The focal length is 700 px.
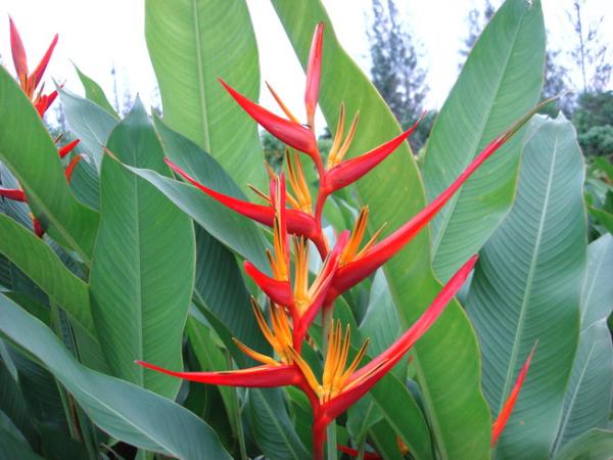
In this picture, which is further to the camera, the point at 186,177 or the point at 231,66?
the point at 231,66

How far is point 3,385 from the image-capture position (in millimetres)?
847

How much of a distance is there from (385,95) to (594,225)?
91.7ft

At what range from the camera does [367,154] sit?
559mm

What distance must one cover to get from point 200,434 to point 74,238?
29 cm

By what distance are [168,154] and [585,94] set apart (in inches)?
746

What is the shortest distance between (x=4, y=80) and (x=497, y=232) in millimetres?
604

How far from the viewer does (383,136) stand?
684 millimetres

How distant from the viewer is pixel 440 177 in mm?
899

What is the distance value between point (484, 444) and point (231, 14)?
583mm

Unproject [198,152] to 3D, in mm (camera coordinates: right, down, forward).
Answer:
(-119, -85, 765)

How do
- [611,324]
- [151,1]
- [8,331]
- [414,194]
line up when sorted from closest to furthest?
[8,331] → [414,194] → [151,1] → [611,324]

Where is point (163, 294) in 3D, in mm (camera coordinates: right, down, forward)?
(-145, 66, 706)

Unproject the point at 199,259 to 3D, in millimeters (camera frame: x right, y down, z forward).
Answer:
(-122, 33, 797)

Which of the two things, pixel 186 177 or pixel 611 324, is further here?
pixel 611 324

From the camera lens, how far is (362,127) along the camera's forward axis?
69 cm

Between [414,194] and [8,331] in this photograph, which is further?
[414,194]

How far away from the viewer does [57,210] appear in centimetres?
78

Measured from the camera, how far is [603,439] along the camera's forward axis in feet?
2.31

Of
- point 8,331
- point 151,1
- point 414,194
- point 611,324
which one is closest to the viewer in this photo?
point 8,331

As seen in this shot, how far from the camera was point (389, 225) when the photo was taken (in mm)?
698

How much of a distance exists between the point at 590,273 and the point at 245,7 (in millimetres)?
663

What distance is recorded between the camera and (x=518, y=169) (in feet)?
2.49
